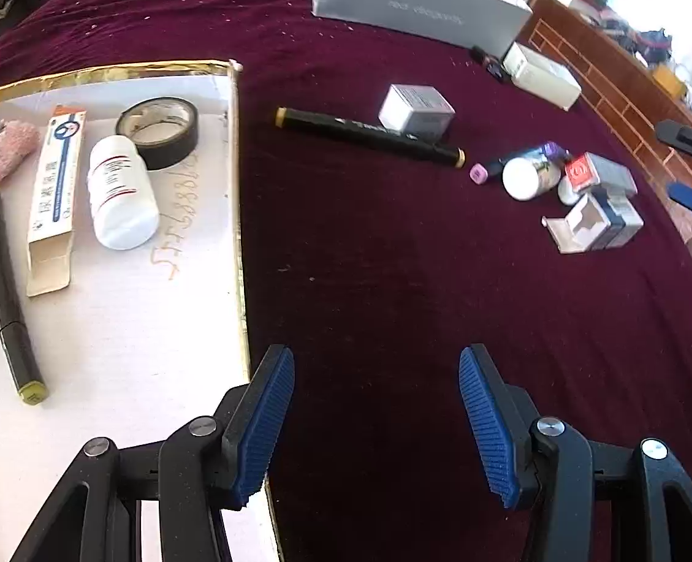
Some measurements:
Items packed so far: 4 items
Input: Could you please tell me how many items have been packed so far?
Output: So far, 4 items have been packed.
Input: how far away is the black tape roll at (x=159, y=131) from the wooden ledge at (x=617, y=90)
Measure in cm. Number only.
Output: 117.6
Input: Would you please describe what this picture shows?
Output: A gripper with two blue-padded fingers is held over a dark cloth, with small boxes, markers and bottles around it and a white tray-like surface on the left.
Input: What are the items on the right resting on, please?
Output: A dark maroon cloth
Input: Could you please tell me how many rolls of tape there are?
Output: There is one roll of tape.
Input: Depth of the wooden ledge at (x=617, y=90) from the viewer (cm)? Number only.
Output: 78.9
